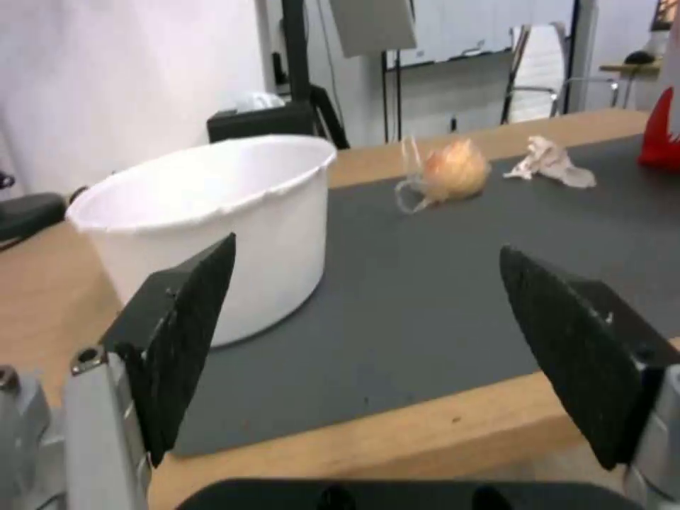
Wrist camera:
Q: I'd like to know which is nearer the camera: the spot at (292,54) or the spot at (533,438).
A: The spot at (533,438)
Q: Does the spot at (521,224) sit beyond the 17 centimetres mark from the camera? Yes or no?
A: Yes
Q: farther from camera: the spot at (664,364) or the spot at (459,356)?
A: The spot at (459,356)
